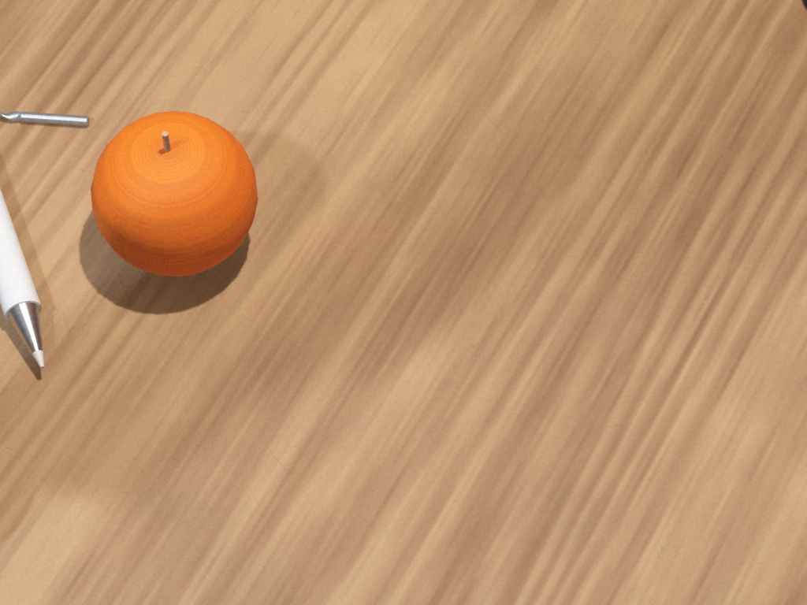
What's the z-distance of point (151, 209) from the camera?
(A) 44.9 centimeters
(B) 89.3 centimeters
(C) 22.6 centimeters
(B) 89.3 centimeters
What's the z-distance of point (421, 560) from the camera?
(A) 87.2 centimeters
(B) 147.0 centimeters
(A) 87.2 centimeters
What's the as-the-crow-flies distance from point (641, 442) to point (187, 367)?
(A) 70.2 centimeters
(B) 44.4 centimeters
(C) 28.1 centimeters
(D) 17.8 centimeters
(D) 17.8 centimeters
Tell me the distance between the camera and point (193, 237).
(A) 89.8 centimeters
(B) 192.3 centimeters
(A) 89.8 centimeters
Compute the norm of the vector from point (151, 209) to point (574, 597).
(A) 40.2 centimeters
(B) 21.5 centimeters
(B) 21.5 centimeters
Judge whether point (641, 442) lies more than 50 centimeters away from the camera.
(A) Yes
(B) No
(A) Yes
Range to point (120, 232)?
(A) 52.6 centimeters
(B) 90.2 centimeters
(B) 90.2 centimeters
